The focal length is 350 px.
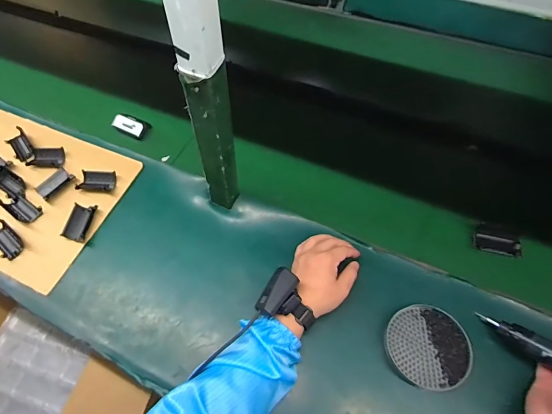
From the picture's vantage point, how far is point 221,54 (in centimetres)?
40.3

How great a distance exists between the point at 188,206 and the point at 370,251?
1.078ft

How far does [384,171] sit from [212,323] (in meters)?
0.52

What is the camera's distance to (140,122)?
2.409ft

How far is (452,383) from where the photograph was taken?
51.5 centimetres

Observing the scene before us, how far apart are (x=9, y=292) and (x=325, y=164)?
0.73 meters

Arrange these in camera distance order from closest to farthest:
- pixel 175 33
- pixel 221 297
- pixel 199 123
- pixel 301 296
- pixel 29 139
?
pixel 175 33 → pixel 199 123 → pixel 301 296 → pixel 221 297 → pixel 29 139

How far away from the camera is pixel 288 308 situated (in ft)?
1.63

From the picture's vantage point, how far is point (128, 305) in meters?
0.57

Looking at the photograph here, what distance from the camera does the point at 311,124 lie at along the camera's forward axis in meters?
0.90

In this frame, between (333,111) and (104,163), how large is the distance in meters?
0.53

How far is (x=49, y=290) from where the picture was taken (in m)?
0.56

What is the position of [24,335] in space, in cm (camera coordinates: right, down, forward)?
(-64.9, 33.3, 85.5)

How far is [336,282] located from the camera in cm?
53.6

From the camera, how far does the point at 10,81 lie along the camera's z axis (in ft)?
2.75

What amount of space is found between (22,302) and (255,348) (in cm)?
40.2

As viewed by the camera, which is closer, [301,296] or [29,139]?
[301,296]

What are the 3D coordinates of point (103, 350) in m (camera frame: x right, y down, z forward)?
(-0.268, 0.223, 0.525)

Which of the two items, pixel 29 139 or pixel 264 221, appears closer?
pixel 264 221

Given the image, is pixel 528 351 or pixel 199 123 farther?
pixel 528 351

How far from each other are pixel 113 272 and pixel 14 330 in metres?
0.50

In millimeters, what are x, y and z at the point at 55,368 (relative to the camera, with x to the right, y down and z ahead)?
(-534, 391, 811)

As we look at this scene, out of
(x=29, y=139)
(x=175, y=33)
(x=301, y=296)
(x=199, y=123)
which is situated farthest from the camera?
(x=29, y=139)
